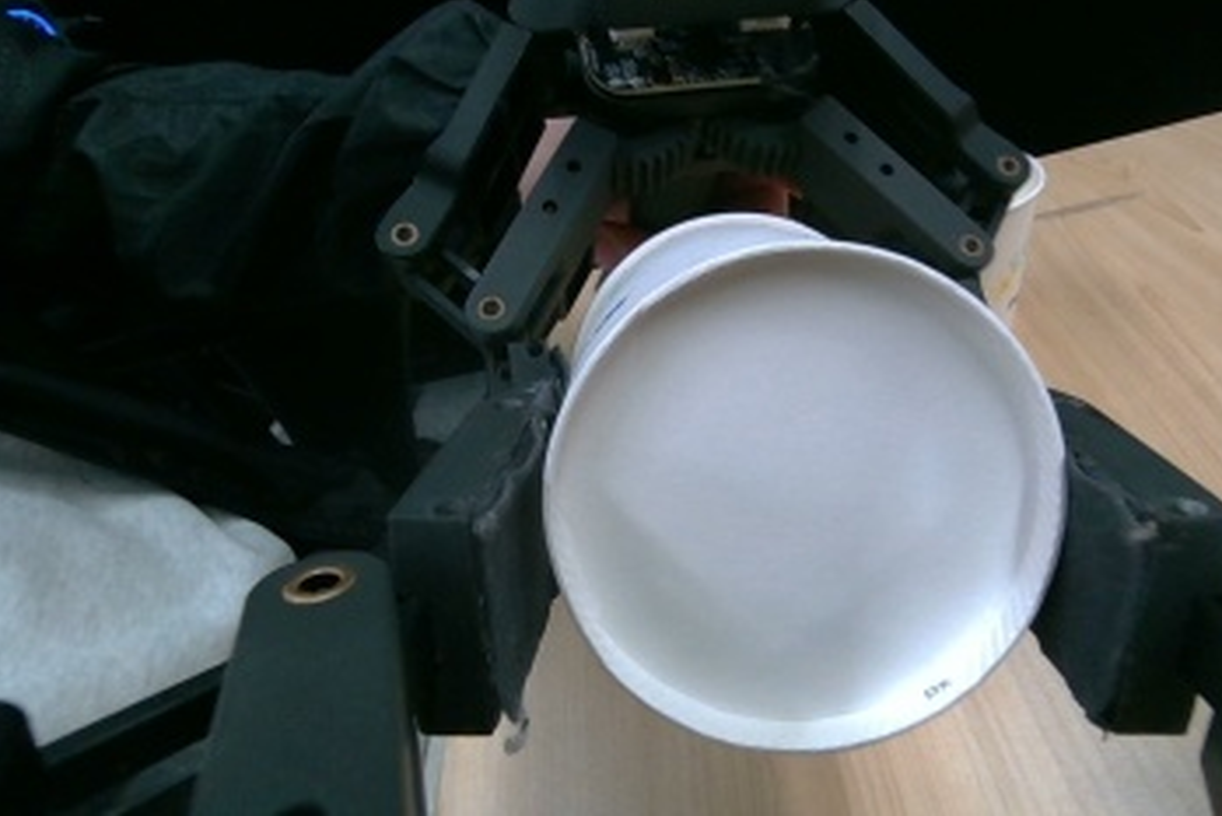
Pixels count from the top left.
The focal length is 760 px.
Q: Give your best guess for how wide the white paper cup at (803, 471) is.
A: 5.5 cm
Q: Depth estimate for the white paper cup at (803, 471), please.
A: 8.2 cm
